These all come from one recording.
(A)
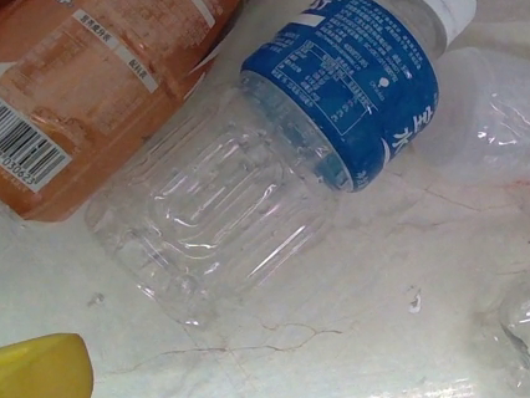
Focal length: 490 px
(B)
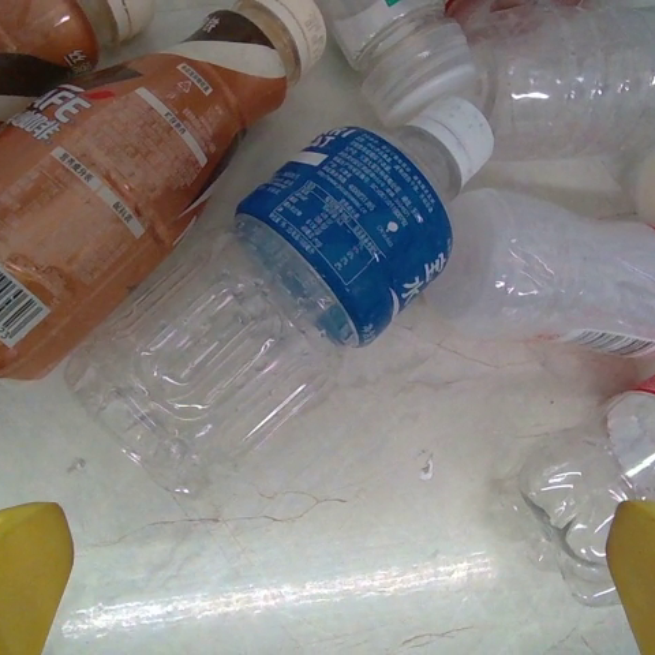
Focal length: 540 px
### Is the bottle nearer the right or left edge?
left

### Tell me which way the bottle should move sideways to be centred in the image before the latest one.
right

